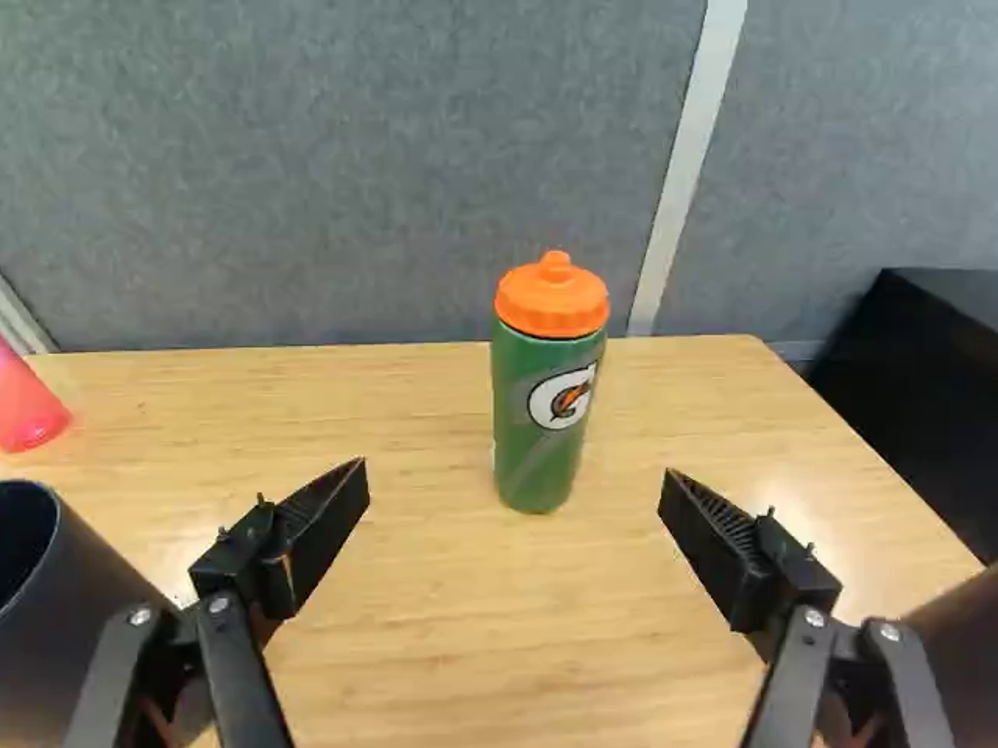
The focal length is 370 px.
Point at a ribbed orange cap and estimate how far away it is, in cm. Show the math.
Position in the image: (552, 296)
Edges: (496, 293), (607, 293)
Size in the image = 607 - 496 = 111 px
True size ~ 6.5 cm
Depth = focal length * true size / size in the image = 370 * 6.5 / 111 = 21.7 cm
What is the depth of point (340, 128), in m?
0.39
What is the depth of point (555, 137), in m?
0.41
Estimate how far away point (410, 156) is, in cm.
40.9
